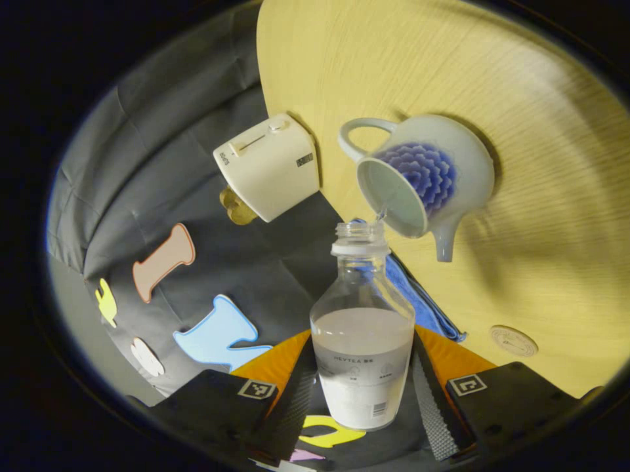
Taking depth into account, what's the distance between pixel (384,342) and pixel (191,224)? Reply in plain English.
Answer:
From pixel (384,342) to pixel (191,224) it is 53 centimetres.
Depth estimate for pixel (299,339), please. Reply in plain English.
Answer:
Pixel (299,339) is at a depth of 11 centimetres.
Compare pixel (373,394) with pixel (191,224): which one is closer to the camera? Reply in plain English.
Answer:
In this photo, of pixel (373,394) and pixel (191,224), the one closer to the camera is pixel (373,394).
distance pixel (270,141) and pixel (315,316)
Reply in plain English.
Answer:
Taking depth into account, pixel (270,141) and pixel (315,316) are 30 centimetres apart.
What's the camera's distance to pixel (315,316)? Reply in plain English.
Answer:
The range from the camera to pixel (315,316) is 10 centimetres.
